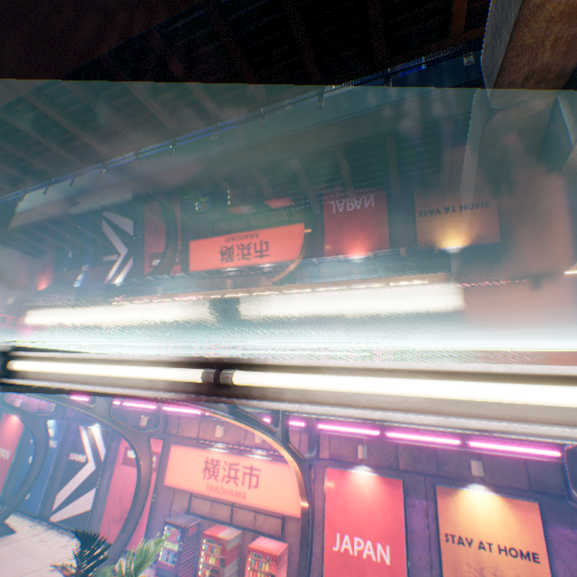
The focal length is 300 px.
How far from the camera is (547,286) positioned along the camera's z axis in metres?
14.8

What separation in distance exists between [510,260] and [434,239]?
294 cm

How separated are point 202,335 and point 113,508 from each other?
2809 cm

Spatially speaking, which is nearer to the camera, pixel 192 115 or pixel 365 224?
pixel 192 115

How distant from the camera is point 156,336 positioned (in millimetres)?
44765

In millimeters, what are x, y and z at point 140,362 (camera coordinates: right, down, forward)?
(-1094, 550, 2186)

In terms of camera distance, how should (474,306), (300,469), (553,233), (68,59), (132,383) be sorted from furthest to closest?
(474,306), (553,233), (300,469), (68,59), (132,383)

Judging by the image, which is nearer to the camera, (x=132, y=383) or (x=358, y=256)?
(x=132, y=383)

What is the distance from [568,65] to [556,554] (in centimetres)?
1208

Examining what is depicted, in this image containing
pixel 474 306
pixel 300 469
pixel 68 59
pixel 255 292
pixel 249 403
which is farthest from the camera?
pixel 255 292

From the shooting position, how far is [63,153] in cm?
1198

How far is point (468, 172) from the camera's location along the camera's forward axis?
9.84m

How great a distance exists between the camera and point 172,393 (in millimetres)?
1900

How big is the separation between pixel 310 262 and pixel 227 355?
23738 millimetres

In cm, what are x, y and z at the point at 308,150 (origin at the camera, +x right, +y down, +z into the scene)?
(74, -514, 1103)

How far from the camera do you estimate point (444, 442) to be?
897 cm

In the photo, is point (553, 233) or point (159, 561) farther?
point (159, 561)

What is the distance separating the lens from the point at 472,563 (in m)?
8.42

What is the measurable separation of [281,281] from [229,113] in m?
11.7

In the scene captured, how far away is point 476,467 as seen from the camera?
8883 millimetres

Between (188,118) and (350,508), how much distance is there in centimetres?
1456

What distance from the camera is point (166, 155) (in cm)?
1455

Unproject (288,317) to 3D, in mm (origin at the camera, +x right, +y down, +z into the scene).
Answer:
(75, 3759, 38050)
